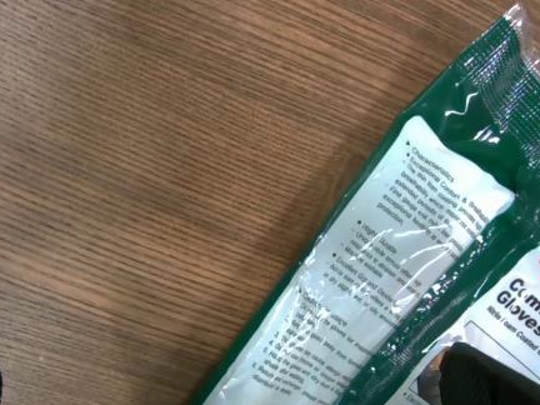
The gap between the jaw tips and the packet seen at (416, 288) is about 3.8 in.
